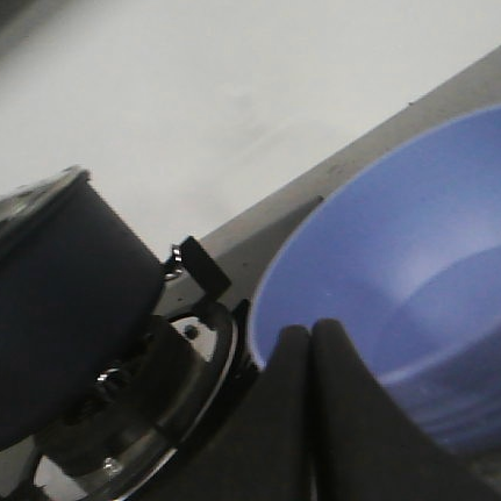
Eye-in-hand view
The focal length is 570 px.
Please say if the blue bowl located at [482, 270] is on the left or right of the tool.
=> Right
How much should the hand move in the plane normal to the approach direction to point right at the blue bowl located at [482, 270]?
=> Right 0.082 m and down 0.051 m
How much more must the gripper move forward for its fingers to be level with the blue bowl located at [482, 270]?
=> 0.144 m
